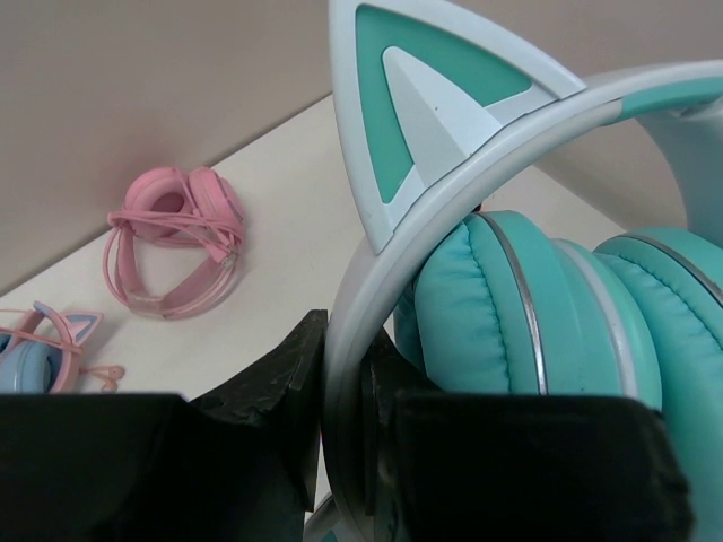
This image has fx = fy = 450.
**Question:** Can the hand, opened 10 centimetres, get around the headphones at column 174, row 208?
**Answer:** no

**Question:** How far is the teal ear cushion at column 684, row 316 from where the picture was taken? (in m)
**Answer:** 0.10 metres from the camera.

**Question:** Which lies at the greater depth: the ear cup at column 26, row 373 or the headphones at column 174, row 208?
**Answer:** It's the headphones.

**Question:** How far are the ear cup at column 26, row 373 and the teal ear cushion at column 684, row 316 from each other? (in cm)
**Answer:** approx 58 centimetres

